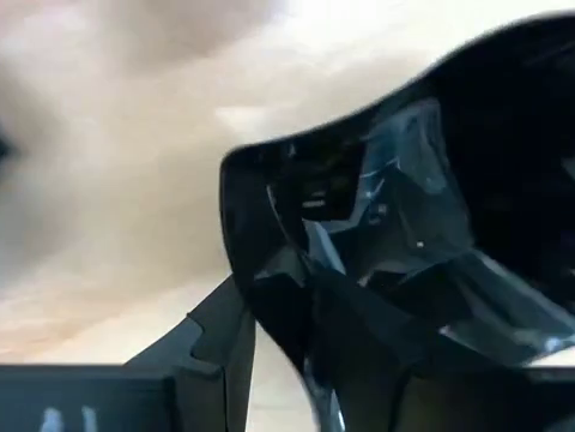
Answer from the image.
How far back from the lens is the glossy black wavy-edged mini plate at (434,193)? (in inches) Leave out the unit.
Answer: 5
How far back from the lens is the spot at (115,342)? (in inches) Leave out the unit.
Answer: 5
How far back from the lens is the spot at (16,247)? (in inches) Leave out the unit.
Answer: 4
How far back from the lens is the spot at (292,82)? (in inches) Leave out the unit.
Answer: 4
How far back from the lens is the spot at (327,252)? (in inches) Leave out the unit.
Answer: 4
